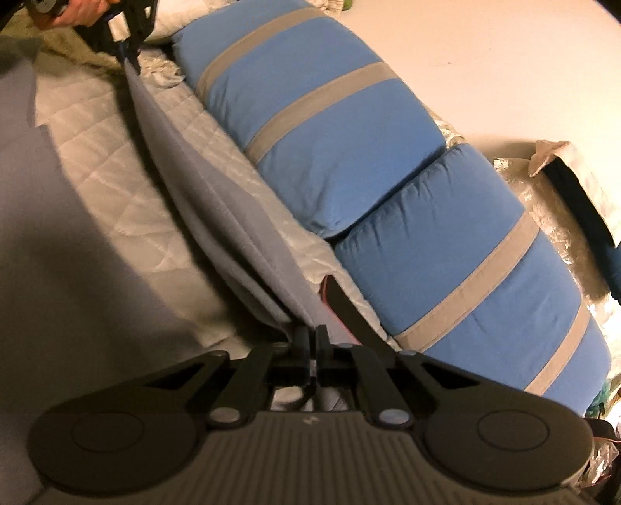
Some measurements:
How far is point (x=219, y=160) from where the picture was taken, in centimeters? 40.3
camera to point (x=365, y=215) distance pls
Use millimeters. 461
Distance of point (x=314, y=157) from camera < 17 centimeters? No.
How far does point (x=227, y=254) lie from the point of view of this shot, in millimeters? 185
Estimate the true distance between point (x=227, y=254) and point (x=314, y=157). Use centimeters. 29.7
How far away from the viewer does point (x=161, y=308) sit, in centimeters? 14.0
